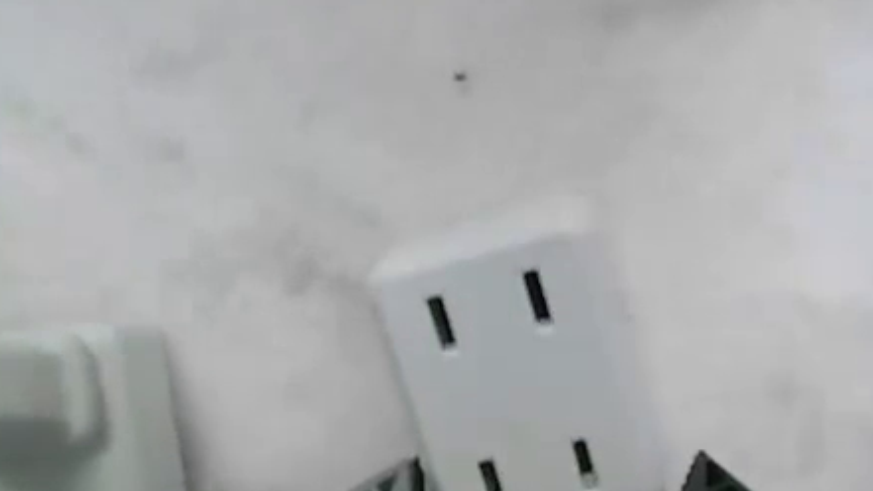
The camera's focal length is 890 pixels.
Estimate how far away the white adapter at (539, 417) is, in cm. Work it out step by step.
Real size ≈ 3.1 cm
Edges: (424, 452), (641, 388)
Size in the image = √((641 - 424)² + (452 - 388)²) = 226 px
Distance = focal length × real size / size in the image = 890 × 3.1 / 226 = 12.2 cm
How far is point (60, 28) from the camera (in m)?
0.130
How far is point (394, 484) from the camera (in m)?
0.124
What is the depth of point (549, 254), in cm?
11.2
